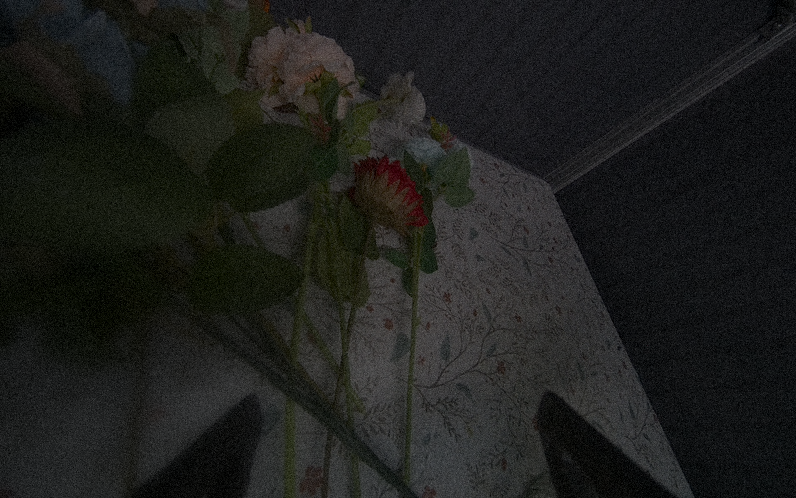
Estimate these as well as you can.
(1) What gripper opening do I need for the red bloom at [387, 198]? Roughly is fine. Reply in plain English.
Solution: My estimate is 62 millimetres.
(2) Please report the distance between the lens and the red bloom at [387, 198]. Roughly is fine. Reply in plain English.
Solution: The red bloom at [387, 198] sits about 280 millimetres away.
